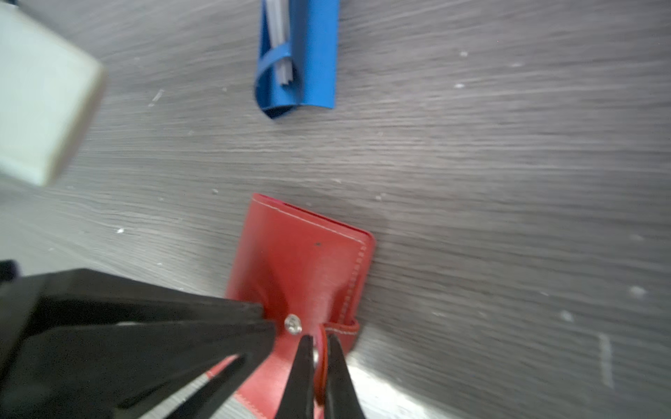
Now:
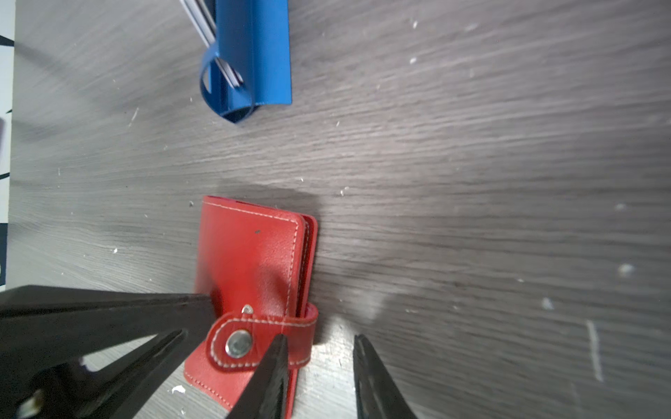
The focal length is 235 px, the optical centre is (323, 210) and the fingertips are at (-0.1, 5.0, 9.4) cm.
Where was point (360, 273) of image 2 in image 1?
[390, 275]
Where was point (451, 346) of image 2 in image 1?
[475, 349]
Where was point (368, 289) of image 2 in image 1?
[398, 291]
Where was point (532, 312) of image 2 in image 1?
[552, 323]
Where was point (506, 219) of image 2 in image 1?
[535, 238]
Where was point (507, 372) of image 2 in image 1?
[525, 375]
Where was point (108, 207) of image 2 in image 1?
[116, 185]
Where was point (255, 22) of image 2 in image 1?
[307, 26]
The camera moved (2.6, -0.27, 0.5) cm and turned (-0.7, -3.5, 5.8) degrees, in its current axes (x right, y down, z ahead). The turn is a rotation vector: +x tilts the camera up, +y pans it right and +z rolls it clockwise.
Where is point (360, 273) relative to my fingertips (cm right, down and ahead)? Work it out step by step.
Match in image 1: (390, 275)
Lens distortion: small
With the camera's turn undone = (390, 275) rotated by (0.7, 3.5, -5.8) degrees = (412, 265)
Parallax in x = 412 - 360 = 52 px
Pixels from centre = 412 - 323 = 89 px
Depth = (focal length * move right - pixels from centre * move ahead) / parallax = (235 * 2.6 - 89 * 0.5) / 52 = (611 - 44.5) / 52 = 566.5 / 52 = 10.9 cm
Right of the camera ~ 1.7 cm
Down from the camera ~ 2.7 cm
Offset = (right, down, depth) - fingertips = (1.7, 2.7, 10.9) - (-0.1, 5.0, 9.4) = (1.8, -2.3, 1.5) cm
Between the fingers? no
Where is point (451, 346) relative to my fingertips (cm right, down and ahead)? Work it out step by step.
Match in image 1: (475, 349)
Lens distortion: small
With the camera's turn undone = (475, 349) rotated by (0.7, 3.5, -5.8) degrees = (509, 334)
Parallax in x = 509 - 451 = 58 px
Pixels from centre = 509 - 323 = 186 px
Depth = (focal length * move right - pixels from centre * move ahead) / parallax = (235 * 2.6 - 186 * 0.5) / 58 = (611 - 93) / 58 = 518 / 58 = 8.9 cm
Right of the camera ~ 4.9 cm
Down from the camera ~ 4.8 cm
Offset = (right, down, depth) - fingertips = (4.9, 4.8, 8.9) - (-0.1, 5.0, 9.4) = (5.0, -0.2, -0.5) cm
Between the fingers? no
